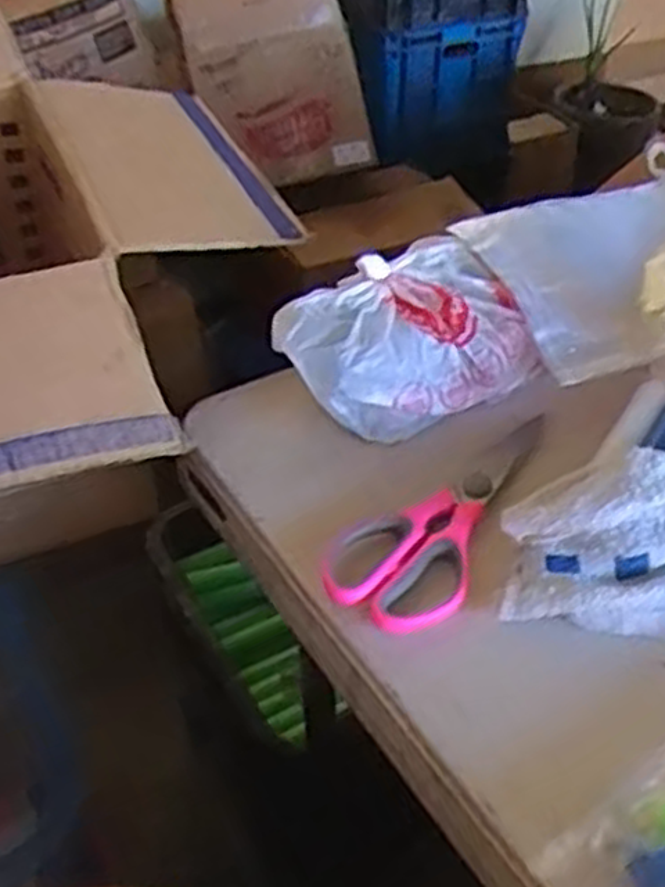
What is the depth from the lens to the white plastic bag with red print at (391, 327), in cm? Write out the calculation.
Edge pixels: (314, 399), (503, 283)
Real size across the view ≈ 14.3 cm
Size in the image = √((503 − 314)² + (399 − 283)²) = 222 px
Focal length ≈ 970 px
Depth = focal length × real size / size in the image = 970 × 14.3 / 222 = 62.5 cm
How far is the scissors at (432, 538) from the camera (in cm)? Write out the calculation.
Edge pixels: (322, 567), (542, 430)
Real size across the view ≈ 15.1 cm
Size in the image = √((542 − 322)² + (567 − 430)²) = 259 px
Depth = focal length × real size / size in the image = 970 × 15.1 / 259 = 56.6 cm
